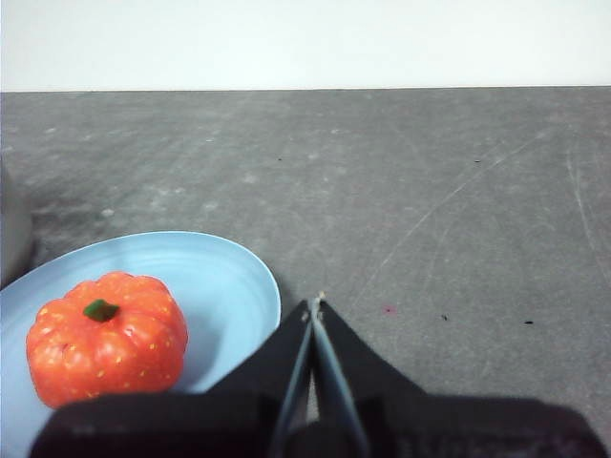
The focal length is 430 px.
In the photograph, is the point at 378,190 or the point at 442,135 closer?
the point at 378,190

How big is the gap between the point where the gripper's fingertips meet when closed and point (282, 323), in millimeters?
26

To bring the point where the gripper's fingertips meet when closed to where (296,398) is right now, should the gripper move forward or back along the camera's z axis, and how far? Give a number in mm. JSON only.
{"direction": "back", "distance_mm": 41}

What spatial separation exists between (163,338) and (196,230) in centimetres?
18.1

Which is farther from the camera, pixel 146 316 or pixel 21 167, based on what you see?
pixel 21 167

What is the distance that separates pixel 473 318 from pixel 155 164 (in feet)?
1.304

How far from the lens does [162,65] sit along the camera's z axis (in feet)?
2.513

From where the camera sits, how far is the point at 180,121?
2.102ft

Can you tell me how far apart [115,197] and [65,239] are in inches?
2.97

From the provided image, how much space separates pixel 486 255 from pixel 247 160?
0.965ft

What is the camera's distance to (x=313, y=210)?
1.346ft

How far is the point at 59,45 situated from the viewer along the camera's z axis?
30.36 inches

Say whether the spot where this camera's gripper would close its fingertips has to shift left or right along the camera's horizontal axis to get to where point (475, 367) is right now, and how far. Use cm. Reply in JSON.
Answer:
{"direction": "right", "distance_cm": 9.6}

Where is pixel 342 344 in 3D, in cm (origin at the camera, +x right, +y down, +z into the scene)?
(0.7, 2.7, 9.8)

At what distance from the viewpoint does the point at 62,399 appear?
21.1 centimetres

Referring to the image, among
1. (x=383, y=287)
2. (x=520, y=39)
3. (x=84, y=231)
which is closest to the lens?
(x=383, y=287)

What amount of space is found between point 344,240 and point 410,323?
0.342ft

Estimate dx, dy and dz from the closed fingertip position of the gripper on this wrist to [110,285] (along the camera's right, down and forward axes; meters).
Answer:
(-0.114, 0.007, 0.110)

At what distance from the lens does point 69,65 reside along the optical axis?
31.13 inches

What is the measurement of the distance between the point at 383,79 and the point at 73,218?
52.4 cm

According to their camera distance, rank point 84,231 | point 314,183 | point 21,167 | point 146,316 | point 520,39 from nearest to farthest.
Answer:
point 146,316, point 84,231, point 314,183, point 21,167, point 520,39

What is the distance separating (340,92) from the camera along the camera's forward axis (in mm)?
723

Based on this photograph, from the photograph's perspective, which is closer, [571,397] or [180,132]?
[571,397]

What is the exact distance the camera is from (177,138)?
0.581 metres

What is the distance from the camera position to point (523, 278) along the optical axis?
315 mm

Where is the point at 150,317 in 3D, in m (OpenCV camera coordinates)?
(-0.085, 0.047, 0.226)

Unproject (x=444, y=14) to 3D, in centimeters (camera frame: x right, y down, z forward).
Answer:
(19.8, -32.3, 65.5)
